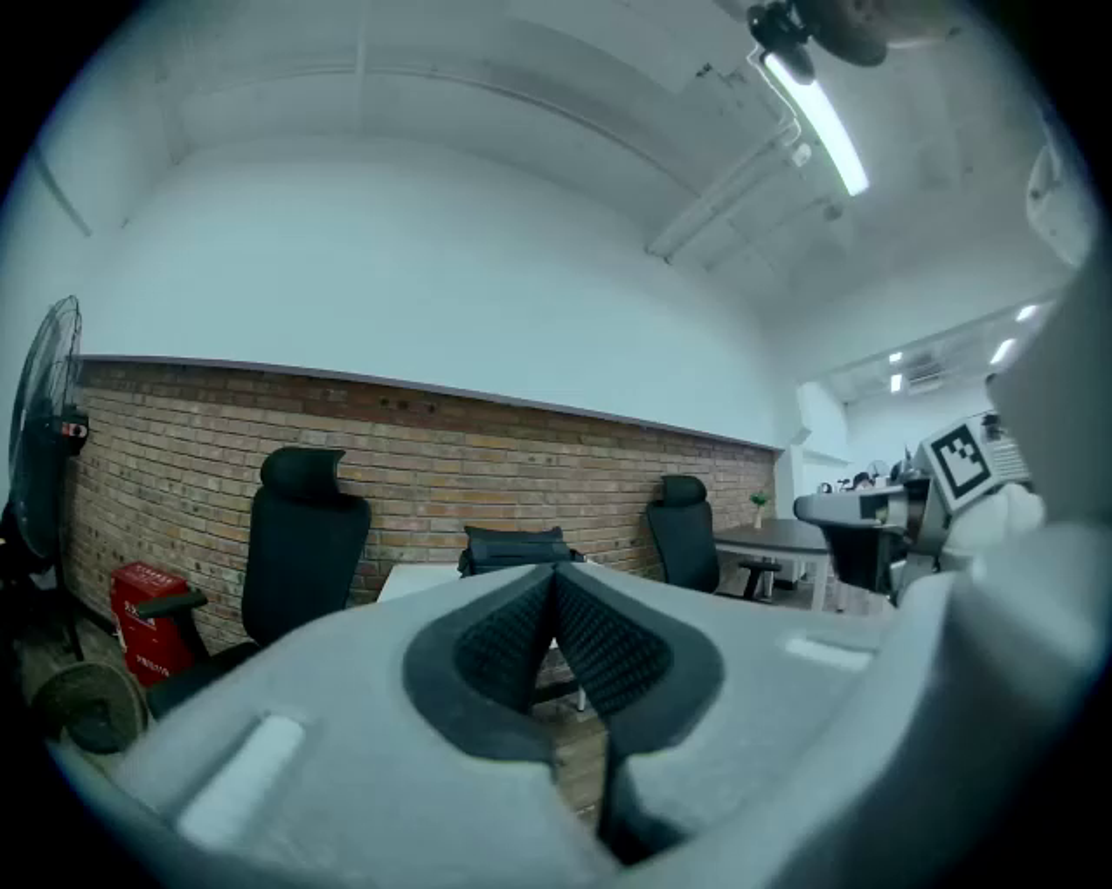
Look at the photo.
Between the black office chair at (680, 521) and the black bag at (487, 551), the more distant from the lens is the black office chair.
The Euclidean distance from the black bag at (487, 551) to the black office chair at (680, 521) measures 108.1 cm.
